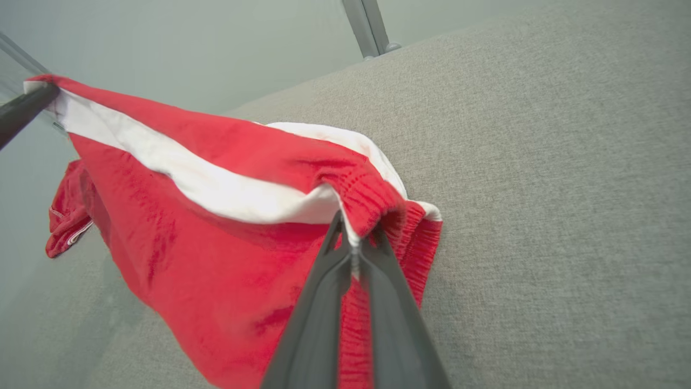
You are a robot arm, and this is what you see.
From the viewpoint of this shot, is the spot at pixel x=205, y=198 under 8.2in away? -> Yep
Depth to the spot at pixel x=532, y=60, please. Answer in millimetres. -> 215mm
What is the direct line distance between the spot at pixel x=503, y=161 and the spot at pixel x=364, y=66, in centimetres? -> 23.2cm
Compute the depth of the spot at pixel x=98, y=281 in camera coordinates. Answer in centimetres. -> 29.2cm
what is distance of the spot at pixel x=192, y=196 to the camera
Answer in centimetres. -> 15.1cm
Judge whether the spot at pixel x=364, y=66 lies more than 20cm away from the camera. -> Yep
